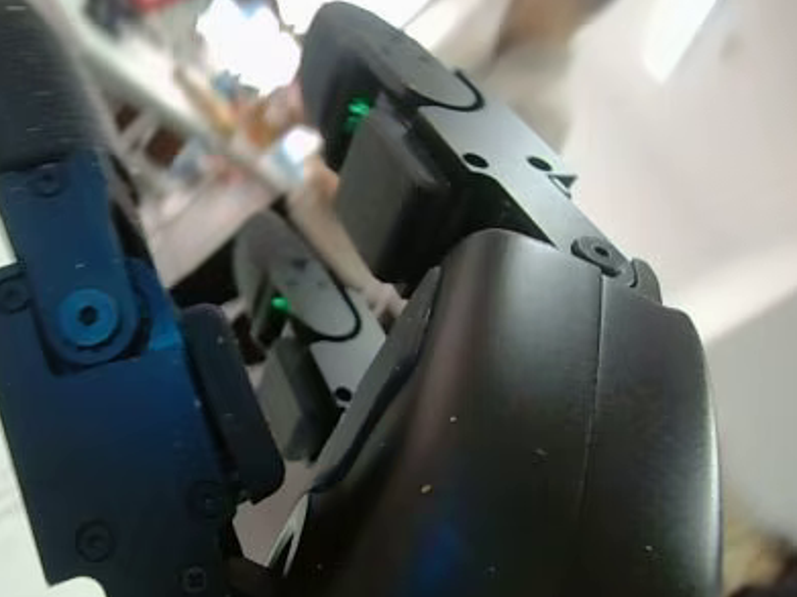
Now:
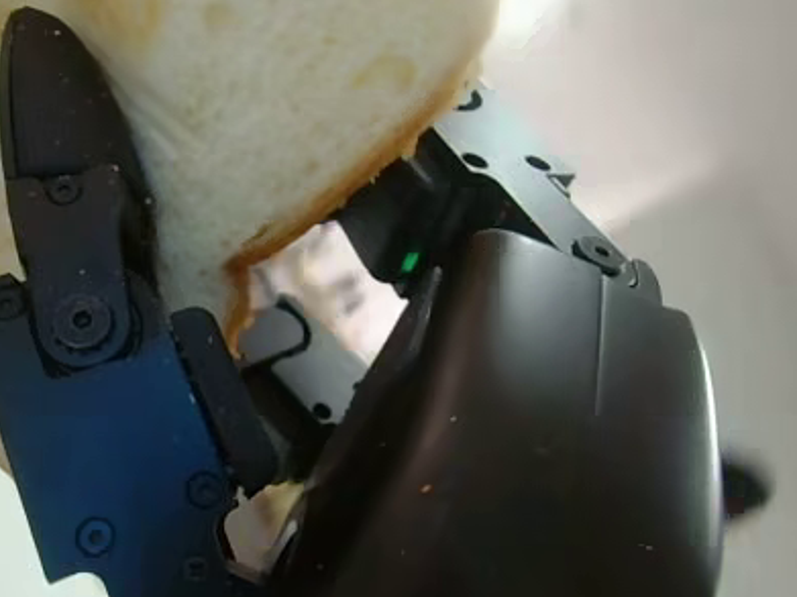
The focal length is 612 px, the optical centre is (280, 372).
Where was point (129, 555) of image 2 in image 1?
on the gripper
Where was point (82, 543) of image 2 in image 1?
on the gripper
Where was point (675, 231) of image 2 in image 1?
out of view
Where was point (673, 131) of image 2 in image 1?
out of view
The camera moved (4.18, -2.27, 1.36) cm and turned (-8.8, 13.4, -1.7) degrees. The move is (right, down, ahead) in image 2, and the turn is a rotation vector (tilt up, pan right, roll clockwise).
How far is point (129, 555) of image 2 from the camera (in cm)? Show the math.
Match in image 1: it moves with the camera, so can't triangulate
Depth ≈ 6.9 cm
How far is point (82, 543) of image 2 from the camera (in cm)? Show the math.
Match in image 1: it moves with the camera, so can't triangulate
Depth ≈ 6.9 cm
